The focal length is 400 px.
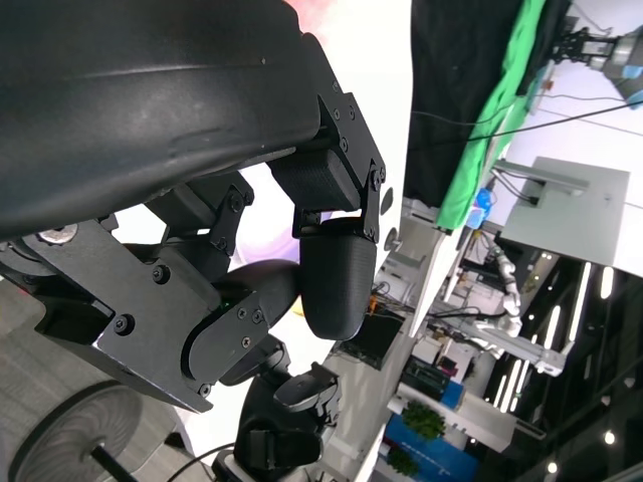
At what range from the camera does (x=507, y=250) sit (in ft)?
7.883

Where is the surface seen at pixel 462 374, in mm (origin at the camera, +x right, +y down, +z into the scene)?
(1629, 1601, 4766)

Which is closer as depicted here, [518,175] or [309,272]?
[309,272]

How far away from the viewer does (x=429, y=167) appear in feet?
3.432

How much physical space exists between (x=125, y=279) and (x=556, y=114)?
2145mm

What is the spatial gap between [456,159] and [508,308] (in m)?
1.592

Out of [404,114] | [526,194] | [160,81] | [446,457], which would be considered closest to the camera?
[160,81]

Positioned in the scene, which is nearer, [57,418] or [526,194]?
[57,418]

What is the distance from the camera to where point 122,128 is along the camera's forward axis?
5.8cm

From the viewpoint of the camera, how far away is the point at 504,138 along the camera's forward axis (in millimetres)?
1240

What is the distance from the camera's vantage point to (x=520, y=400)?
4.602 metres

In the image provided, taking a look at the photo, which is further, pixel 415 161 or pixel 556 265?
pixel 556 265

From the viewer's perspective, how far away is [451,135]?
0.957 metres

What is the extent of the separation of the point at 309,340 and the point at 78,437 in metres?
0.856

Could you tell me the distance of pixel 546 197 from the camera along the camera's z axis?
1447 millimetres

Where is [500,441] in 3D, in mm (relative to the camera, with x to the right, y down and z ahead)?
(1945, 2246, 4419)

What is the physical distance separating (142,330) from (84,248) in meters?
0.021

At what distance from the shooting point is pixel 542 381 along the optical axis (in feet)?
15.267

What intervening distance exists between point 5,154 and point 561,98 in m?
2.118

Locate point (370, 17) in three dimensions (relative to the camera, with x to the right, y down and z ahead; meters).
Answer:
(0.048, -0.249, 0.440)

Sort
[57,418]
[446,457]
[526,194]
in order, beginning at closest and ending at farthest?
[57,418], [526,194], [446,457]

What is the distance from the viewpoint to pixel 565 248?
131.8 centimetres
